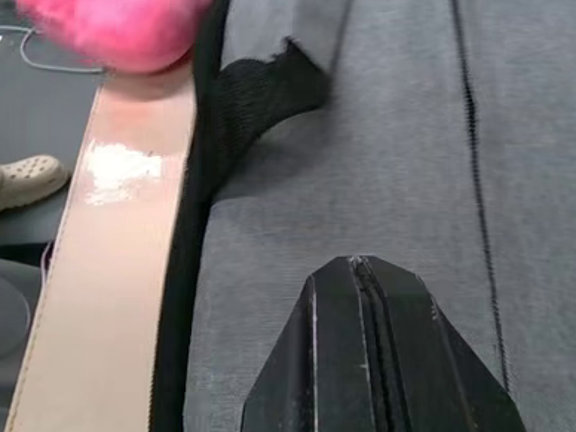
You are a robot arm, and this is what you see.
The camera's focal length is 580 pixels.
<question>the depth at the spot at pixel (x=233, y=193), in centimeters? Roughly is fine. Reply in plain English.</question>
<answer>The spot at pixel (x=233, y=193) lies at roughly 17 centimeters from the camera.</answer>
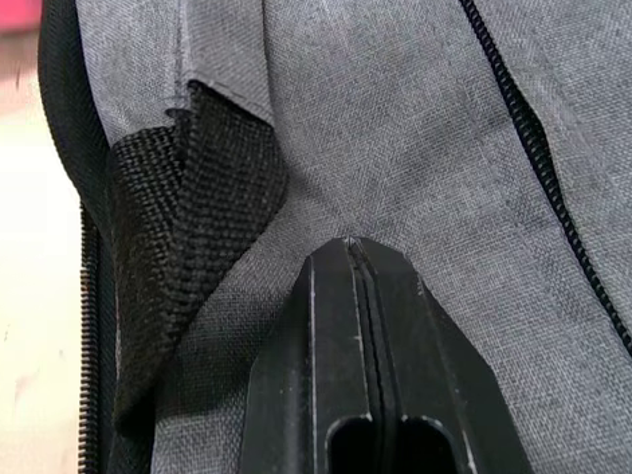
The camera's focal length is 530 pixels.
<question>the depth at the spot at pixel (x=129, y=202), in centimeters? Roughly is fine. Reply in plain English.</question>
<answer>The spot at pixel (x=129, y=202) lies at roughly 8 centimeters from the camera.</answer>
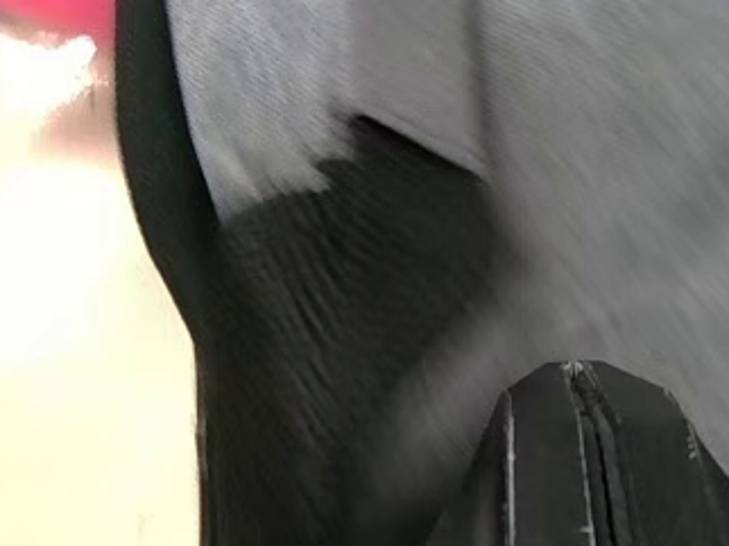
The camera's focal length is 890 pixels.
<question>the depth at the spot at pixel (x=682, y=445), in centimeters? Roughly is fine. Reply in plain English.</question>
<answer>The spot at pixel (x=682, y=445) lies at roughly 7 centimeters from the camera.</answer>
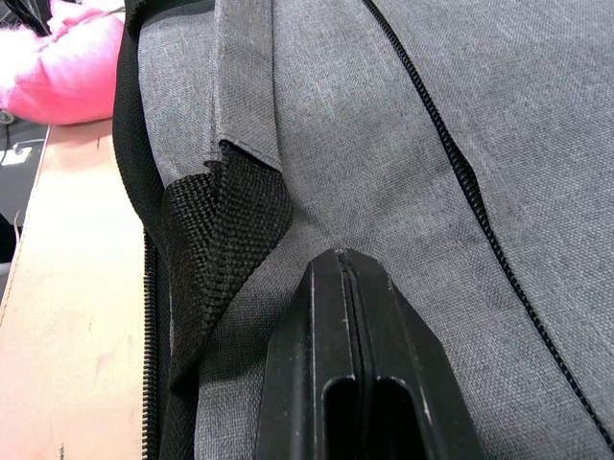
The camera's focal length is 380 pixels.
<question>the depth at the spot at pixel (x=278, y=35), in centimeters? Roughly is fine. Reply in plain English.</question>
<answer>The spot at pixel (x=278, y=35) lies at roughly 13 centimeters from the camera.</answer>
